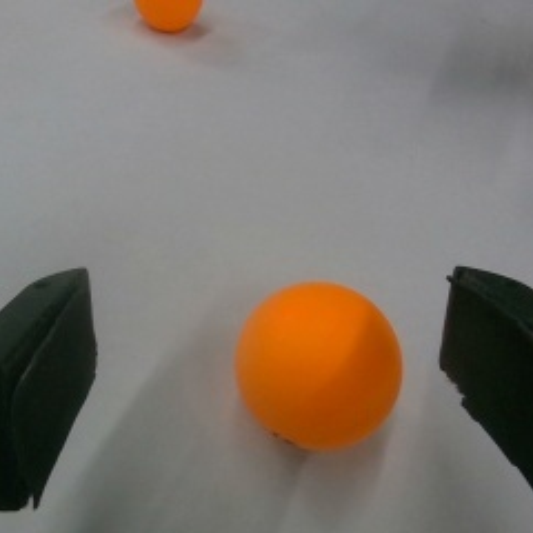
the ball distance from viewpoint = 10.5 cm
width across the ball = 3.9 cm
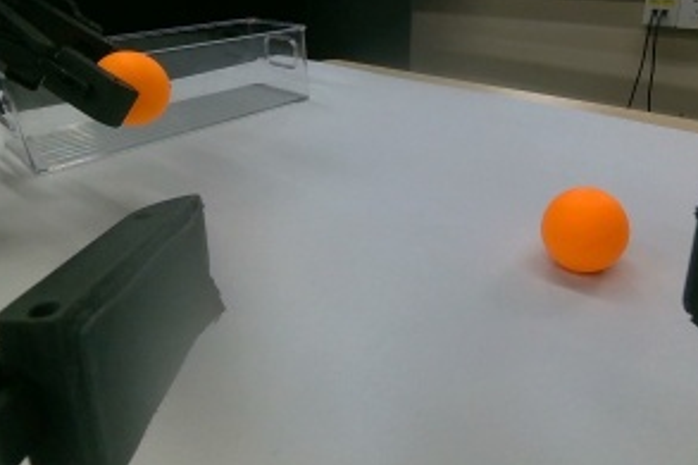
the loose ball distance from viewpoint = 22.8 cm
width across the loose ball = 3.8 cm
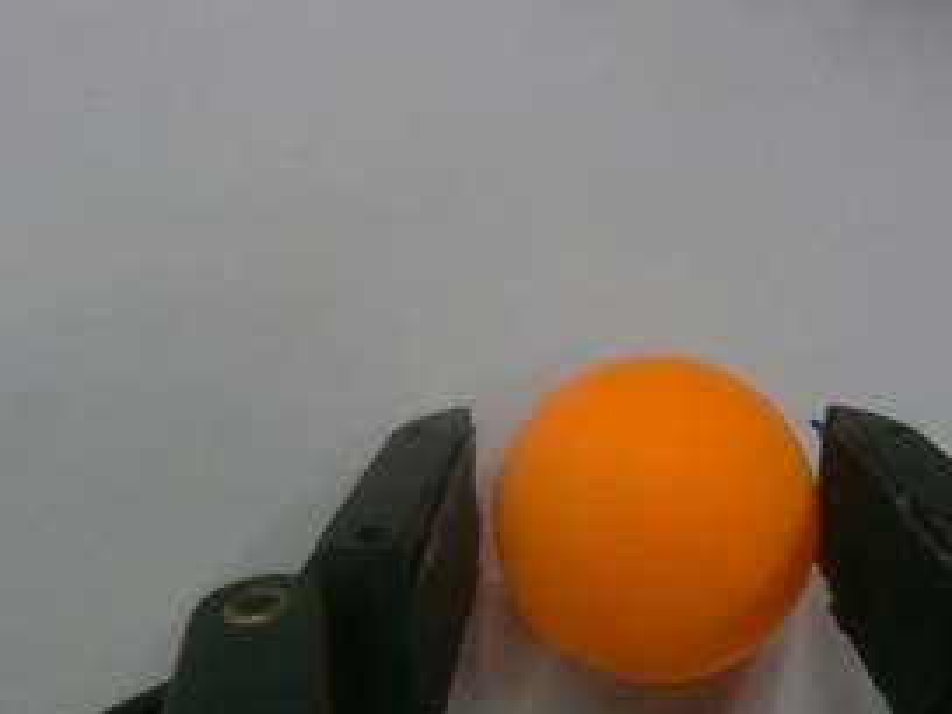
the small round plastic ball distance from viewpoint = 7.5 cm
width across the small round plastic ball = 3.6 cm
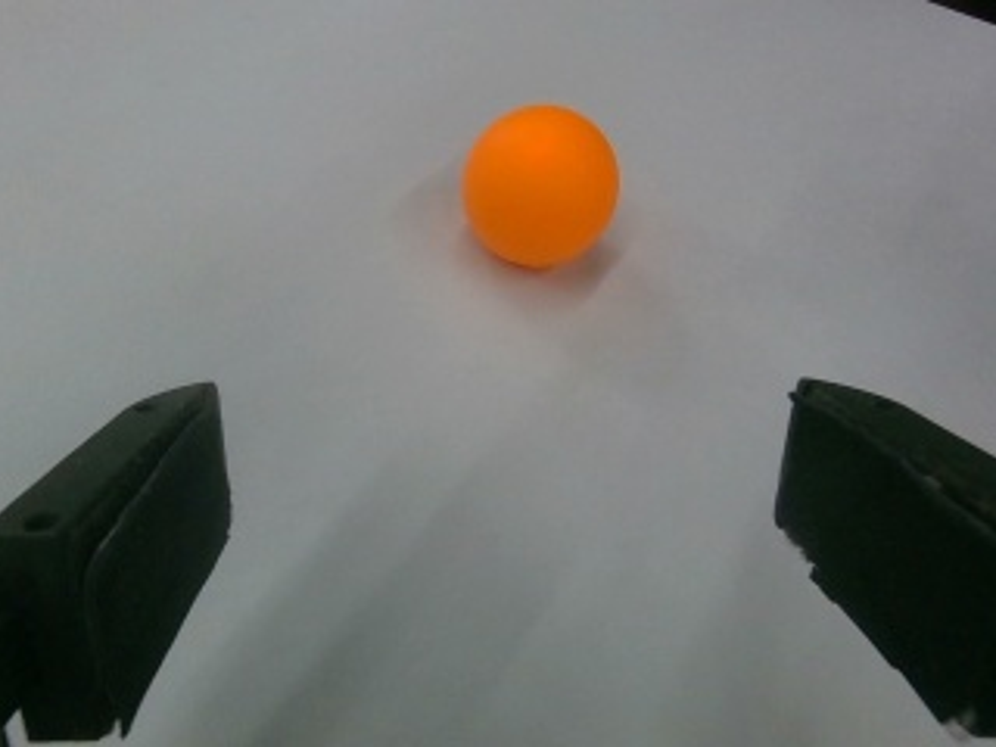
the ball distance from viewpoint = 15.7 cm
